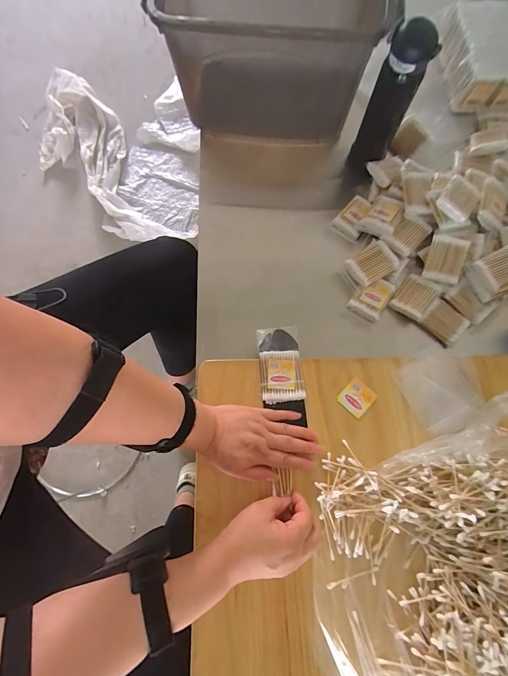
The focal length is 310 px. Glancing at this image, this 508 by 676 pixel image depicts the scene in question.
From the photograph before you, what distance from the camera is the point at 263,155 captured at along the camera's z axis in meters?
0.676

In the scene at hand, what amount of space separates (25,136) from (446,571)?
1.727m

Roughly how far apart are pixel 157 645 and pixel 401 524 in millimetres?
304

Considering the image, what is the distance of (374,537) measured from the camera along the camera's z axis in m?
0.401

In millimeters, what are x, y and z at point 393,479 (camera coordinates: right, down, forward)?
(189, 191, 415)

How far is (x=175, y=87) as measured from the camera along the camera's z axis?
118.9cm

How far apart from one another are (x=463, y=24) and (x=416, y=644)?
1.022 m

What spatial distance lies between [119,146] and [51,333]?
1212 millimetres

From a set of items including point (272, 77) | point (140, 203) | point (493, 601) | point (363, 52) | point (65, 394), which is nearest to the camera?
point (65, 394)

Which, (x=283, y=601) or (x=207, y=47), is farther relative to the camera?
(x=207, y=47)

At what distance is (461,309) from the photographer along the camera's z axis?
52.6 cm

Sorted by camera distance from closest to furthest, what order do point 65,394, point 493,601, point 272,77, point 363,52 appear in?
point 65,394 → point 493,601 → point 363,52 → point 272,77

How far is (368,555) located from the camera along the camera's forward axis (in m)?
0.394

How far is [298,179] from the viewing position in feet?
2.415

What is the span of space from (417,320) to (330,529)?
347 millimetres

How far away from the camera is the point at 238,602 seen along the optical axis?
0.388 m

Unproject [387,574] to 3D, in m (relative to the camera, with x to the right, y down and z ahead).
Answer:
(0.169, 0.300, 0.390)

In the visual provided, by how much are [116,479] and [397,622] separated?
76.2 cm

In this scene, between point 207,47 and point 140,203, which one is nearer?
point 207,47

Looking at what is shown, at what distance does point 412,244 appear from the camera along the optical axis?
0.535 metres

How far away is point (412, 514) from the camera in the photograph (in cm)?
38.7

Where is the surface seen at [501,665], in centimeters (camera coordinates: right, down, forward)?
(25.2, 33.4, 31.3)

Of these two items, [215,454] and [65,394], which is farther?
[215,454]
